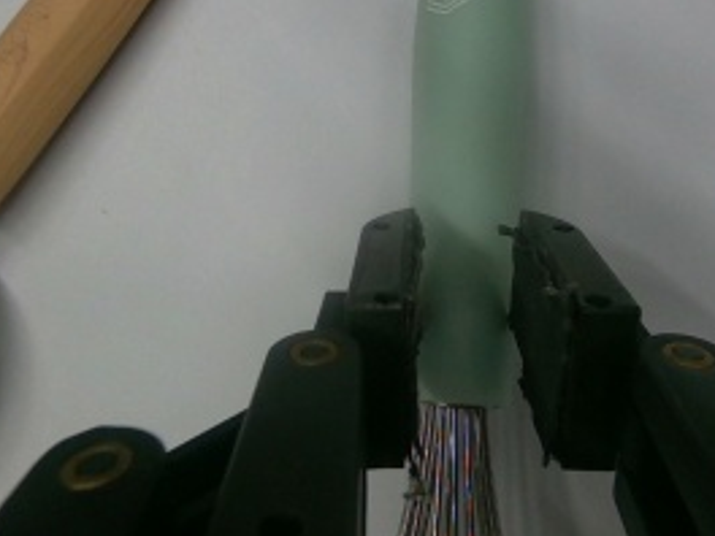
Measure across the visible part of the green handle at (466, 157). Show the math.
Physical size ≈ 2.0 cm
Endpoints: (412, 156), (520, 159)
Apparent size = √((520 − 412)² + (159 − 156)²) = 108 px
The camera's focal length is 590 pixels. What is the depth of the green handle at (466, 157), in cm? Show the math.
Distance from the camera = focal length × physical size ÷ apparent size = 590 × 2.0 ÷ 108 = 10.9 cm
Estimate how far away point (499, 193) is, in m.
0.103
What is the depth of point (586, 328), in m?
0.072
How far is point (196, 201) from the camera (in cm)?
14.4
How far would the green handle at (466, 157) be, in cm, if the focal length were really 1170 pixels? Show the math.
Distance from the camera = focal length × physical size ÷ apparent size = 1170 × 2.0 ÷ 108 = 21.7 cm
